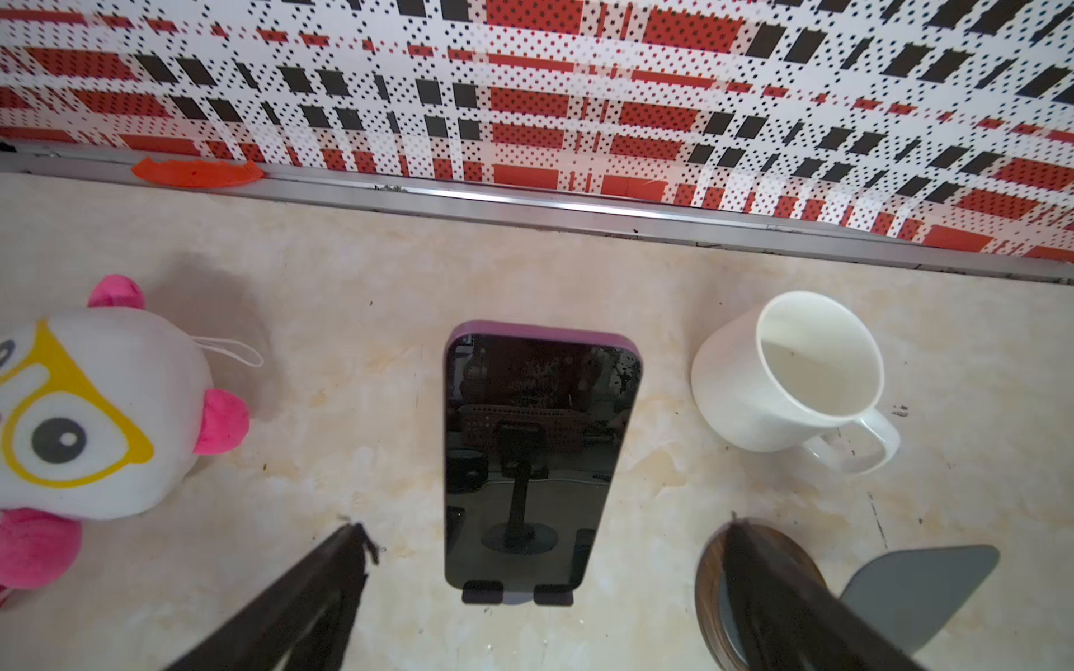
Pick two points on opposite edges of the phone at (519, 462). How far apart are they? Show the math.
Actual size: about 6.9 cm
Edges: (445, 461), (615, 465)
Size in the image = sqrt((615 - 445)^2 + (465 - 461)^2) = 170 px
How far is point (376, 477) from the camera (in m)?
0.266
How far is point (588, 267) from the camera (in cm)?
34.6
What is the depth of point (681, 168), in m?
0.385
